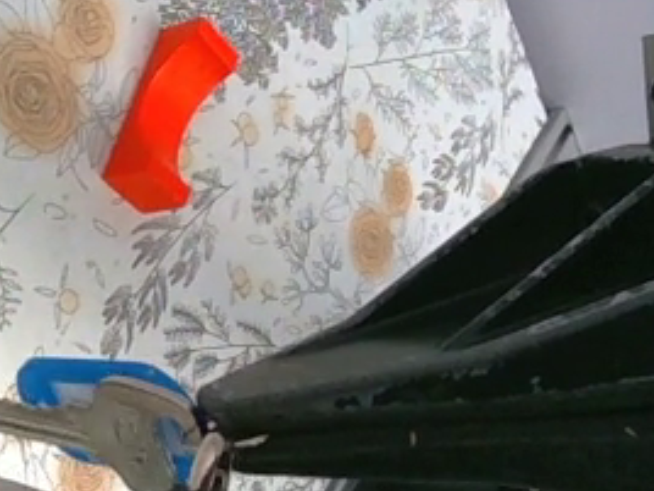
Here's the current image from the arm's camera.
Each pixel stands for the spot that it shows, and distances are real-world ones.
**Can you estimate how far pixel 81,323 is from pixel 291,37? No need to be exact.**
Around 19 centimeters, point to point.

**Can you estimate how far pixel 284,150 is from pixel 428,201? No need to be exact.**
Around 13 centimeters, point to point.

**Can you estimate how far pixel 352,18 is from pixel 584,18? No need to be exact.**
Around 22 centimeters, point to point.

